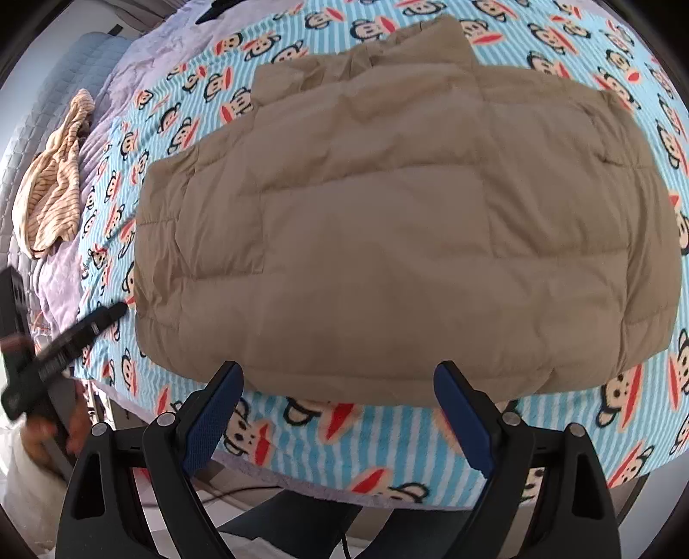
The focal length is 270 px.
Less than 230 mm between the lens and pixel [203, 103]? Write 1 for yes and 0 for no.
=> 0
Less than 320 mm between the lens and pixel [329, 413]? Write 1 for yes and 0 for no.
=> 1
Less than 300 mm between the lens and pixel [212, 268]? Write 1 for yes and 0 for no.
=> 1
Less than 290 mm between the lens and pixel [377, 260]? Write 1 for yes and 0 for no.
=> 1
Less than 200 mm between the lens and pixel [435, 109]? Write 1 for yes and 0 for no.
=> 1
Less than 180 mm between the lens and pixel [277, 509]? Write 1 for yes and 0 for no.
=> 0
